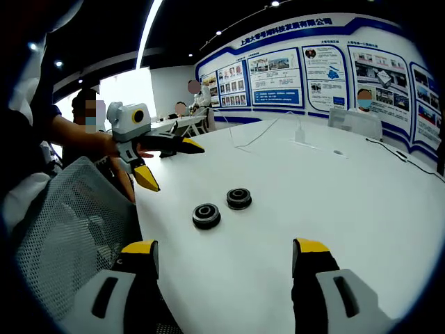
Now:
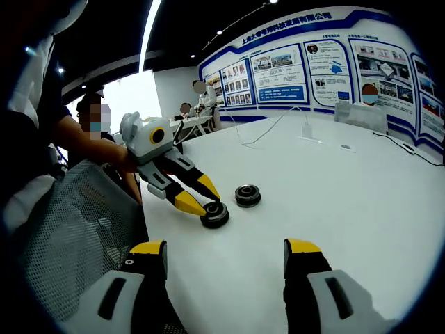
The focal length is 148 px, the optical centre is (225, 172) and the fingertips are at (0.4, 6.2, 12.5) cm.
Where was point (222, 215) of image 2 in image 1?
[214, 217]
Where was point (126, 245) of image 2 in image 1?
[118, 244]
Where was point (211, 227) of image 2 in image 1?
[202, 228]
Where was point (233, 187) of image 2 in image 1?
[225, 190]
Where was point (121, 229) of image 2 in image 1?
[115, 229]
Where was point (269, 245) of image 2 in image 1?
[261, 248]
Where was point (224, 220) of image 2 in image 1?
[215, 221]
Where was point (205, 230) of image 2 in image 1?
[197, 231]
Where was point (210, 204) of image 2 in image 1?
[202, 206]
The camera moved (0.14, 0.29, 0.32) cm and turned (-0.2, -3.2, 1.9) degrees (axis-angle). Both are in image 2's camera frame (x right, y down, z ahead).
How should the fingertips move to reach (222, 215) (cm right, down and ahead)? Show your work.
Same point in image 1: (214, 217)
Lens distortion: small
Without the rotation = (214, 217) rotated by (0.2, 3.2, -1.9) degrees = (224, 217)
Parallax in x = 224 - 222 = 2 px, too small to triangulate
Estimated depth ≈ 20.2 cm
Right of the camera = (x - centre x) * depth / focal length = (222 - 225) * 20.2 / 148 = -0.4 cm
Down from the camera = (y - centre y) * depth / focal length = (215 - 172) * 20.2 / 148 = 5.9 cm
Offset = (right, down, depth) - fingertips = (-0.4, 5.9, 20.2) - (0.4, 6.2, 12.5) = (-0.8, -0.3, 7.7) cm
Is that point where the fingertips would close? no
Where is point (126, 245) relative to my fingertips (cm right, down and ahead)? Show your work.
Same point in image 1: (118, 244)
Lens distortion: too large to triangulate
Estimated depth ≈ 16.4 cm
Right of the camera ≈ -14.7 cm
Down from the camera ≈ 10.8 cm
Offset = (right, down, depth) - fingertips = (-14.7, 10.8, 16.4) - (0.4, 6.2, 12.5) = (-15.1, 4.6, 3.9) cm
Is that point where the fingertips would close? no
